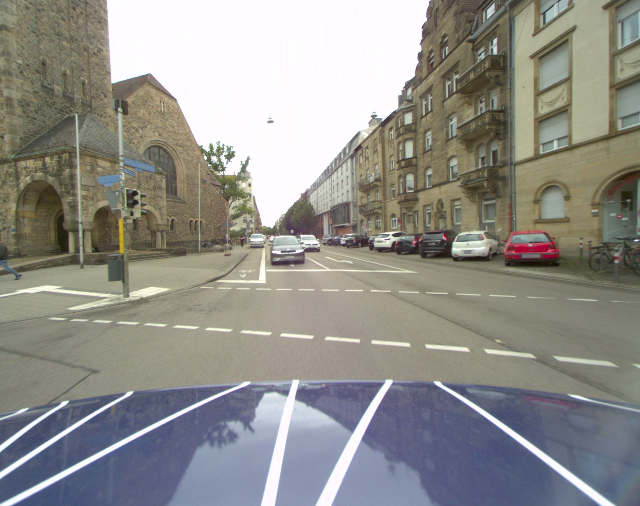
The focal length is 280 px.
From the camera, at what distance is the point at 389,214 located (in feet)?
120

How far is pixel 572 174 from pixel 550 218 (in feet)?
8.45

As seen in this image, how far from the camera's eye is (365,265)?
15.4 meters

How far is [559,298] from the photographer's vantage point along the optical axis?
7432 mm

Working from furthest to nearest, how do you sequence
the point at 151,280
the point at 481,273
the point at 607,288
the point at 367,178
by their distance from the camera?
the point at 367,178, the point at 481,273, the point at 151,280, the point at 607,288

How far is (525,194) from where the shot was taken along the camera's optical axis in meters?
17.9

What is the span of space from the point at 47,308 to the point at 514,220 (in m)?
23.3

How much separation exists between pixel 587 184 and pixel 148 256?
2551cm

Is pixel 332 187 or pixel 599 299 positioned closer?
pixel 599 299

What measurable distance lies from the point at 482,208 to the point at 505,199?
225 cm

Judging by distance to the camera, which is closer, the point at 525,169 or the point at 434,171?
the point at 525,169

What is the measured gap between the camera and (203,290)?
937 cm

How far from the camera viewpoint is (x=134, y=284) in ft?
33.2

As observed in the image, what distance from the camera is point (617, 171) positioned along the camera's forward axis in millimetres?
13512

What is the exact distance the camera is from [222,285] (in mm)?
10292

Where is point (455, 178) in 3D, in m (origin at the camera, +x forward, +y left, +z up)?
(25.74, -11.97, 6.76)

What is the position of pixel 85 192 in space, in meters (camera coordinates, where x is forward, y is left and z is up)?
(15.06, 13.92, 3.61)

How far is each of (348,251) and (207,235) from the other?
20.5m

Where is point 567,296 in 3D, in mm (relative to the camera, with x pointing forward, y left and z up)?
(7572, -6160, -1073)

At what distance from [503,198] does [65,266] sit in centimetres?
2723

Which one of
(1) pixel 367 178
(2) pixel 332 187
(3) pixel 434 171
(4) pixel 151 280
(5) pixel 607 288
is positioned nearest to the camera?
(5) pixel 607 288

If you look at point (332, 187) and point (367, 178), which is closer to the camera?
point (367, 178)

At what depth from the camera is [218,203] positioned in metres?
41.6
